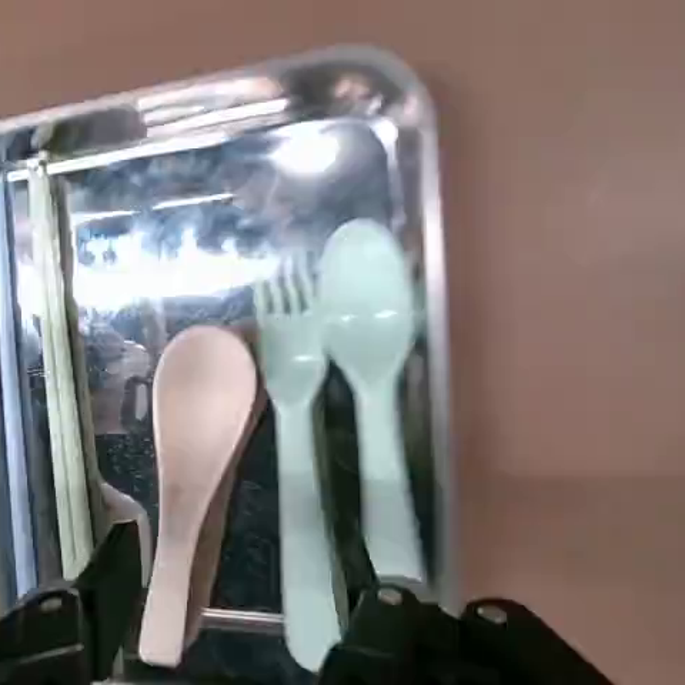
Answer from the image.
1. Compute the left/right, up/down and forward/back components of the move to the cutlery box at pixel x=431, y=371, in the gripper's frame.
65 mm right, then 41 mm up, then 40 mm forward
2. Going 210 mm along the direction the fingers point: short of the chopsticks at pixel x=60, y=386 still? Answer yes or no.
no
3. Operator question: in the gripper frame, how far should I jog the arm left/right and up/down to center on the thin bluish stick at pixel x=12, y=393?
106 mm left, then 22 mm up
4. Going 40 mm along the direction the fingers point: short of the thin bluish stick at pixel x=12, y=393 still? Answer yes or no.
yes
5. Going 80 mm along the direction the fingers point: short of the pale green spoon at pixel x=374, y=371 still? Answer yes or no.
no
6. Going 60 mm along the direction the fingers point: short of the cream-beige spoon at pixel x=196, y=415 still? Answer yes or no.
no
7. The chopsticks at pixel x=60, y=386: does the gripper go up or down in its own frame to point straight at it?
up
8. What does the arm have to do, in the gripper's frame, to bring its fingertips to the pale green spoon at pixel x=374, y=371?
46 mm right, then 40 mm up, then 44 mm forward
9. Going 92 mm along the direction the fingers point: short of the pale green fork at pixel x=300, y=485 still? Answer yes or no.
no
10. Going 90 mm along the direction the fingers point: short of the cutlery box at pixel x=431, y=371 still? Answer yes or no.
no
